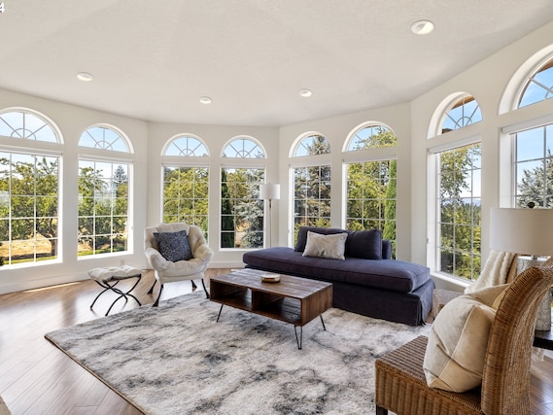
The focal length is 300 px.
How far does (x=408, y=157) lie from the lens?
14.6 feet

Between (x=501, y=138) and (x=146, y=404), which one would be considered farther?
(x=501, y=138)

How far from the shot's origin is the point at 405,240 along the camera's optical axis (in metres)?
4.49

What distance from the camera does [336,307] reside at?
141 inches

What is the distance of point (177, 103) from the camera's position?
4.55 metres

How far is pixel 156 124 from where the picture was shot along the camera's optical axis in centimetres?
553

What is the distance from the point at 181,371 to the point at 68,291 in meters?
2.98

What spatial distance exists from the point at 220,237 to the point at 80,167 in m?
2.62

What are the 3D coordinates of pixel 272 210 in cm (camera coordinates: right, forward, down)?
(-8, 586, 6)

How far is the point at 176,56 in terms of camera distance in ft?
10.3

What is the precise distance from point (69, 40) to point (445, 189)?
15.0 feet

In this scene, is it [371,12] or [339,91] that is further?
[339,91]

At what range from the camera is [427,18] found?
2.48 meters

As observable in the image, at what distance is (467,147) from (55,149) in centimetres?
572

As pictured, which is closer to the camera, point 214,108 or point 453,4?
point 453,4

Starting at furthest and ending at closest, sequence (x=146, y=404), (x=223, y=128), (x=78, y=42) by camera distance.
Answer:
(x=223, y=128) > (x=78, y=42) > (x=146, y=404)

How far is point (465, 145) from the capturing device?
11.9 feet

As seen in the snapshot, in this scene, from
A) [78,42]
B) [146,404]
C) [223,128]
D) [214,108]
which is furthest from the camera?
[223,128]

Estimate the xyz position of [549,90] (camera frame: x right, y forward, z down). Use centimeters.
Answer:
(243, 269, -104)

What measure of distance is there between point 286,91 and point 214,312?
3010 millimetres

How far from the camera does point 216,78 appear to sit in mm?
3674

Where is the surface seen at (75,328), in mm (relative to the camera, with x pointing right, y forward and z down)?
(-1976, 2881, 1183)

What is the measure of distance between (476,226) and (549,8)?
209 cm
